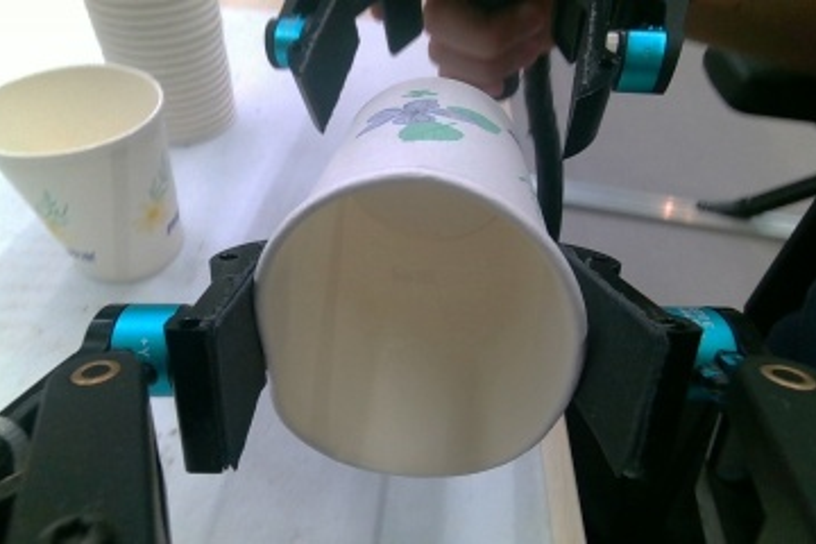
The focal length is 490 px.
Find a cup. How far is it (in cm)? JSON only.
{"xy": [66, 128], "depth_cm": 22.4}
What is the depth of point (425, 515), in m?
0.176
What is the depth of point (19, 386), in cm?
20.3
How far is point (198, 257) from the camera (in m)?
0.254
